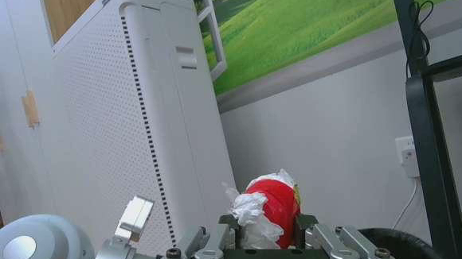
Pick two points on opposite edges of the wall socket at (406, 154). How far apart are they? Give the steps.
Actual size ≈ 12.3 cm
Edges: (403, 136), (410, 177)
Apparent size = sqrt((410 - 403)^2 + (177 - 136)^2) = 42 px
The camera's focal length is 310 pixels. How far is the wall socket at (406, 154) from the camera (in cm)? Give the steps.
Distance = focal length * actual size / apparent size = 310 * 12.3 / 42 = 90.8 cm
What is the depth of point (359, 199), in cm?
105.5
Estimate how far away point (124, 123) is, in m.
0.933
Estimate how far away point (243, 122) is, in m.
1.327
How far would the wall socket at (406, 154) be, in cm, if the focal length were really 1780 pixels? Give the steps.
Distance = focal length * actual size / apparent size = 1780 * 12.3 / 42 = 521.3 cm
